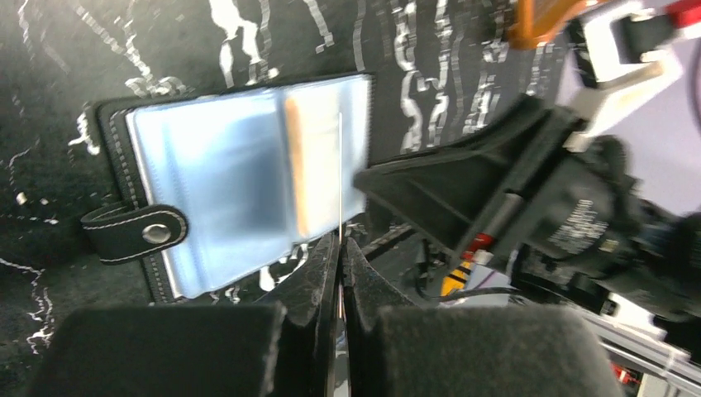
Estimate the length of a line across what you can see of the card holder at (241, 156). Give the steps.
True span ≈ 13.4 cm
Edge pixels: (125, 202), (352, 177)
Span in pixels = √((352 − 125)² + (202 − 177)²) = 228 px
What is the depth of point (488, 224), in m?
0.21
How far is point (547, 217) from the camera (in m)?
0.20
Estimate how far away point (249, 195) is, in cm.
18.8
